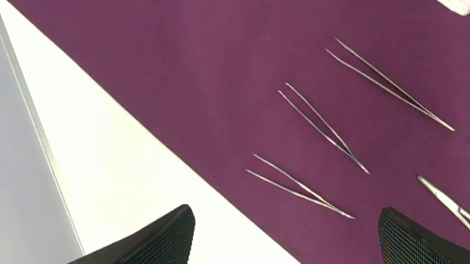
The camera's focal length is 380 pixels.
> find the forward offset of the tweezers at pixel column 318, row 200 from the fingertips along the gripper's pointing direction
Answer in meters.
0.104m
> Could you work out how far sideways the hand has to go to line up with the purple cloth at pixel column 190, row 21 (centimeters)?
left: 8.0cm
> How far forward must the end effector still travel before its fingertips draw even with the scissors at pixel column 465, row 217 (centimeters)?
8.7cm
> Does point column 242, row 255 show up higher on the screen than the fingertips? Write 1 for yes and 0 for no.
0
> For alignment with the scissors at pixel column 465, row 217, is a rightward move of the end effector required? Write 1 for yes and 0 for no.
1
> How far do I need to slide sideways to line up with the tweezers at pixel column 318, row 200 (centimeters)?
right: 2.7cm
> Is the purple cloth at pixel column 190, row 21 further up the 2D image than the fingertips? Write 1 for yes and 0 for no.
1
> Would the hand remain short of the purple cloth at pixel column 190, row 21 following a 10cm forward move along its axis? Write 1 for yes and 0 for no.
1
